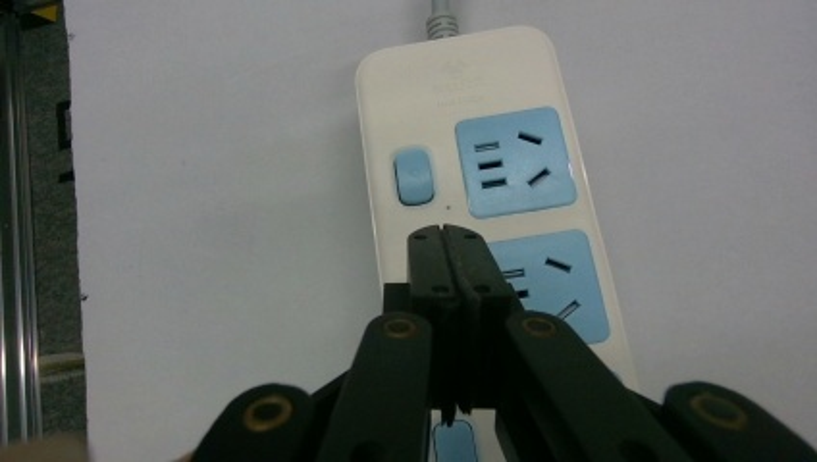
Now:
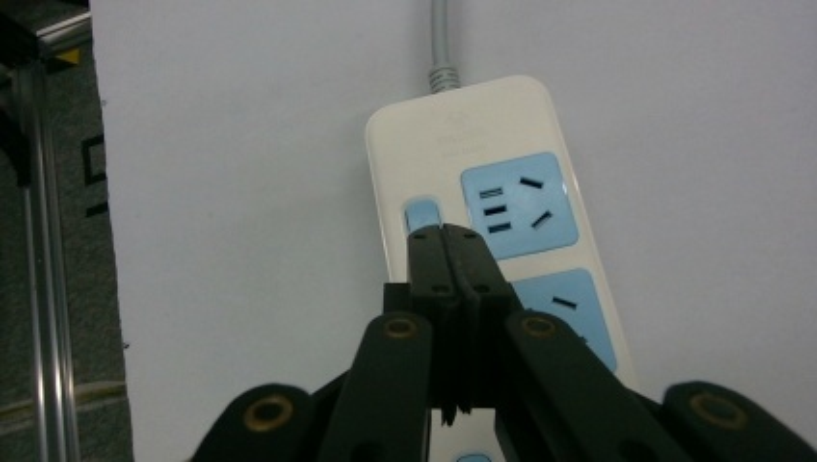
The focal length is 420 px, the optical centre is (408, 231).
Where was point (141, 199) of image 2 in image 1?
[108, 142]
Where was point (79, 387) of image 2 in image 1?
[44, 359]
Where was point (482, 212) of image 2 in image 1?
[476, 166]
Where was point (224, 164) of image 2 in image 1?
[201, 110]
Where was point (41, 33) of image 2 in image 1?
out of view
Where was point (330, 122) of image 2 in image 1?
[318, 71]
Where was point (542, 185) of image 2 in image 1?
[541, 142]
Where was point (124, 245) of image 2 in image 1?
[87, 190]
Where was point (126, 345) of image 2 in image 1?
[84, 297]
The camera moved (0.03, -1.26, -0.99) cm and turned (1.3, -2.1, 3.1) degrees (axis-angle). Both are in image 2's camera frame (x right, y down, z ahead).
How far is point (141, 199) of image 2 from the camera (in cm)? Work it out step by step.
Same point in image 1: (108, 142)
Lens distortion: small
Corrected for the turn = (108, 142) rotated by (-1.3, 2.1, -3.1) degrees = (128, 169)
Disparity in y = 169 − 199 = -30 px
Pixels from centre = 169 − 231 = -62 px
Depth = (focal length × move down − pixels from centre × move ahead) ÷ disparity = (420 × (-1.26) − (-62) × (-0.99)) ÷ (-30) = (-529.2 − 61.38) ÷ (-30) = -590.58 ÷ (-30) = 19.7 cm
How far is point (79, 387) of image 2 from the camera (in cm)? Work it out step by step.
Same point in image 1: (44, 359)
Lens distortion: small
Corrected for the turn = (44, 359) rotated by (-1.3, 2.1, -3.1) degrees = (75, 384)
Disparity in x = 75 − 79 = -4 px, too small to triangulate
Estimated depth ≈ 85.5 cm
